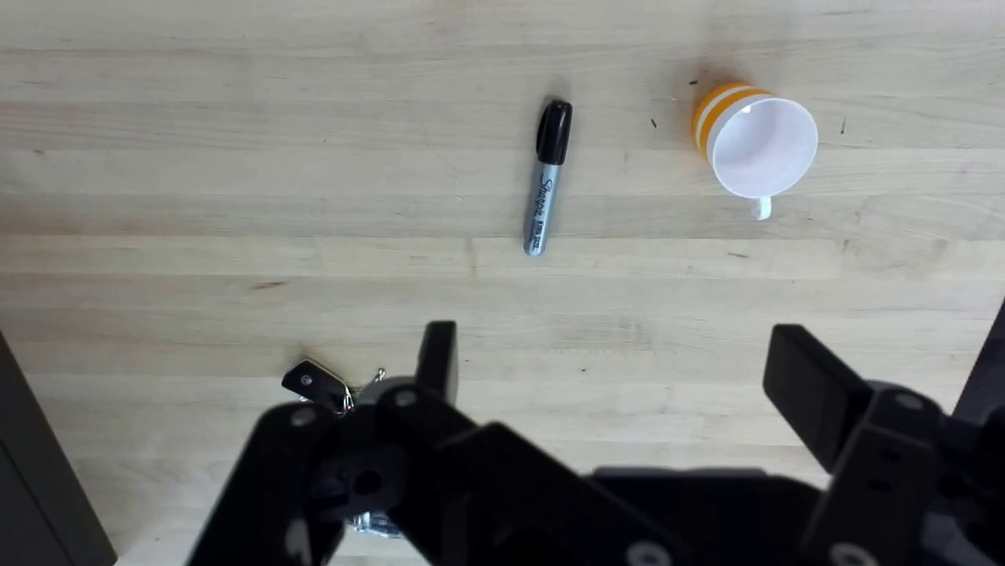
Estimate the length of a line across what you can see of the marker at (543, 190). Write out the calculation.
Real size ≈ 14.1 cm
Edges: (532, 255), (559, 100)
Apparent size = √((559 - 532)² + (255 - 100)²) = 157 px
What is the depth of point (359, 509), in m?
0.114
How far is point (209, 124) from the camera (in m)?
0.503
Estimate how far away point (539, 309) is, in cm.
58.0
